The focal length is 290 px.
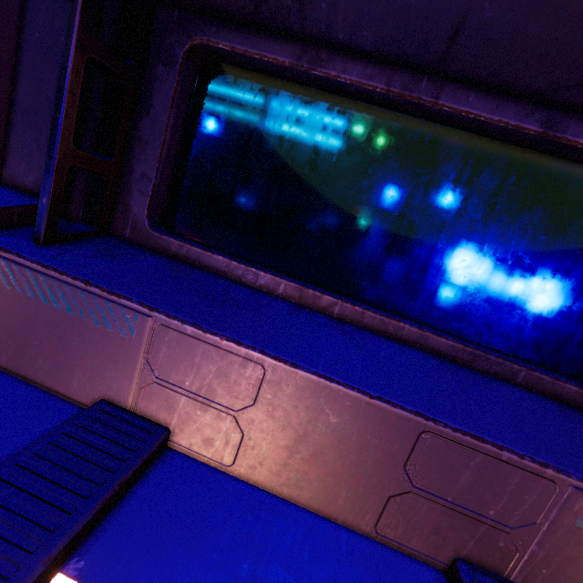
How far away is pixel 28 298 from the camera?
1.50 meters

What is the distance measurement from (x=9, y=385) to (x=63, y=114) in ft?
4.67

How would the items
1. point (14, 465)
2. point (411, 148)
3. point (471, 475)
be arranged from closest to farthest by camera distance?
1. point (14, 465)
2. point (471, 475)
3. point (411, 148)

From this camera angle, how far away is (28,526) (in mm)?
910

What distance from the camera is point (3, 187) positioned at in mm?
1859

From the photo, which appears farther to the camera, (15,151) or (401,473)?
(15,151)

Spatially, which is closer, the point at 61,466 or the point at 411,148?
the point at 61,466

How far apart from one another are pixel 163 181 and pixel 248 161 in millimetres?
579

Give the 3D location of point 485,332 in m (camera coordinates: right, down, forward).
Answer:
(1.21, 0.26, 1.82)

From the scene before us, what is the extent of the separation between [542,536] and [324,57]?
2.49 meters

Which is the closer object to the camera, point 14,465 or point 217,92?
point 14,465

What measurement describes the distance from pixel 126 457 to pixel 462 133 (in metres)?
2.38

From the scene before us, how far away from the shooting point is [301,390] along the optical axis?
1.32m

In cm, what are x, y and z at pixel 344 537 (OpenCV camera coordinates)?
(24, 112, 132)

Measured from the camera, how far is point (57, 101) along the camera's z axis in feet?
4.80

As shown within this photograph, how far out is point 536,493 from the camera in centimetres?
121

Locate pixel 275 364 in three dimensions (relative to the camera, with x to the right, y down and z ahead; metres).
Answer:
(-0.07, 0.33, 1.32)

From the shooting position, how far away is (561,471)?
1.18 m

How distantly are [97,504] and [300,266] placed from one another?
59.1 inches

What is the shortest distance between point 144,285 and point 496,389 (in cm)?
196

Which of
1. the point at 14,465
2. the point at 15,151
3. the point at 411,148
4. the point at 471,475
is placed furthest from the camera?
the point at 15,151

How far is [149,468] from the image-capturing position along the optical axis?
133 centimetres

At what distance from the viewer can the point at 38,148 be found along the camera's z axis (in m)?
1.82
